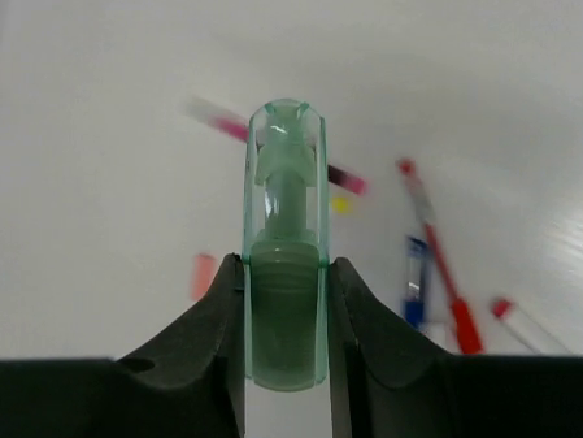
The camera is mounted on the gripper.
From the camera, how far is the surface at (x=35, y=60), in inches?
approximately 17 inches
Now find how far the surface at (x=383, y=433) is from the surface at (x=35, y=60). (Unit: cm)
approximately 46 centimetres
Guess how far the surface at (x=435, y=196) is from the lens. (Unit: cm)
approximately 29 centimetres
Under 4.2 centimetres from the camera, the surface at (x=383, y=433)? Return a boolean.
false
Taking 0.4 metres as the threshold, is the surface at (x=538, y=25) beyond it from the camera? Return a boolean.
false
